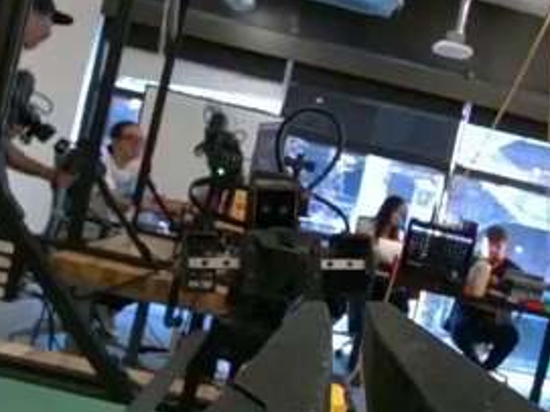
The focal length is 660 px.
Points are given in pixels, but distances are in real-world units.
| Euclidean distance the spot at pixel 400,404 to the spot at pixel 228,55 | 4.8 m |
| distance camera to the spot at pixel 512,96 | 4.6 m |
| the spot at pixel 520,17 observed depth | 4.7 m |
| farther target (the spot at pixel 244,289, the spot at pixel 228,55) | the spot at pixel 228,55 |
